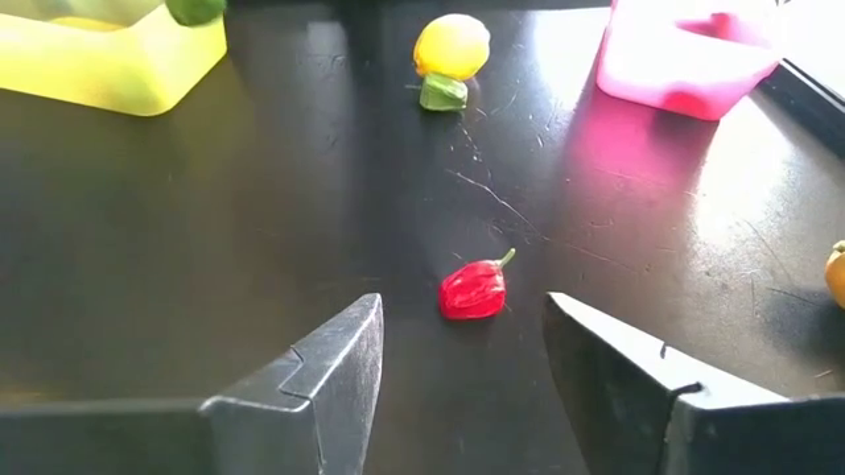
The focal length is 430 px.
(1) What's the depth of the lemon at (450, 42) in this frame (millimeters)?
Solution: 328 mm
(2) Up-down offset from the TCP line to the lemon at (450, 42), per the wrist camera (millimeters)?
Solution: Up 81 mm
